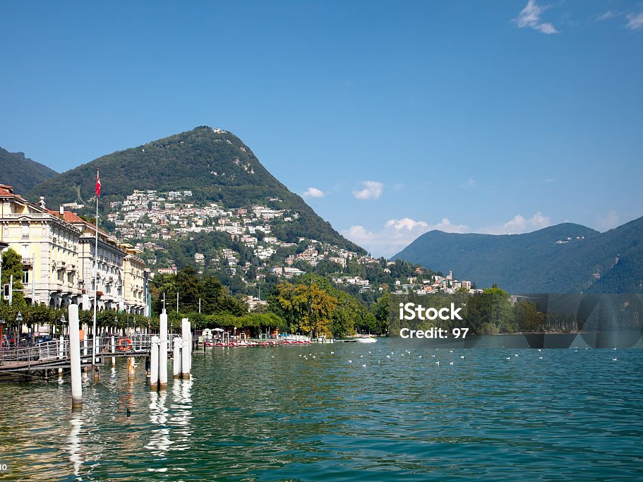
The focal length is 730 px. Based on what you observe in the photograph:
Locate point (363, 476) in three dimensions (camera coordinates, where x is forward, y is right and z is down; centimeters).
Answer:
(2160, 125, 692)

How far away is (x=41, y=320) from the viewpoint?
65080 millimetres

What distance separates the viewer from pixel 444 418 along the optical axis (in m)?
32.8

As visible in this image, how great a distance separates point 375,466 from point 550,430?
9.71m

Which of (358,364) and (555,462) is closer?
(555,462)

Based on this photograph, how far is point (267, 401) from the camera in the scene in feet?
132

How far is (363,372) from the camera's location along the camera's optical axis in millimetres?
62016

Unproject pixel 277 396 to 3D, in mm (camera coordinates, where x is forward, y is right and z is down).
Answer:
(43114, -2573, 9131)

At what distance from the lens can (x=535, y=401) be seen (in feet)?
129

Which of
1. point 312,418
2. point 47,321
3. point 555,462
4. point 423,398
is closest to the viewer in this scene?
point 555,462

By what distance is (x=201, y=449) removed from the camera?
2550cm

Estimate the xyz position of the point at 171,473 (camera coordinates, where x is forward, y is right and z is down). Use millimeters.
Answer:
(21762, -4465, 6896)

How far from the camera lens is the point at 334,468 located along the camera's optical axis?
22533mm

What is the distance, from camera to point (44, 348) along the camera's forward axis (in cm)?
6115

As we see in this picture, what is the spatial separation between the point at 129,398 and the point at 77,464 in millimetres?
19091

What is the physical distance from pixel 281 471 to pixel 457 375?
128 feet

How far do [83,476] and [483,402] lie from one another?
77.1 ft

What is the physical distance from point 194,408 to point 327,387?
13.7 meters

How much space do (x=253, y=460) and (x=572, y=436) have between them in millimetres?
12410

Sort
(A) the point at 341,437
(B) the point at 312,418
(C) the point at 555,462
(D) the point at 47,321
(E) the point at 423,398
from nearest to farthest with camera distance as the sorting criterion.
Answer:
1. (C) the point at 555,462
2. (A) the point at 341,437
3. (B) the point at 312,418
4. (E) the point at 423,398
5. (D) the point at 47,321

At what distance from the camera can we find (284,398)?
4190 cm

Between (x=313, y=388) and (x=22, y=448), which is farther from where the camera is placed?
(x=313, y=388)

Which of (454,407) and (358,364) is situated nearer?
(454,407)
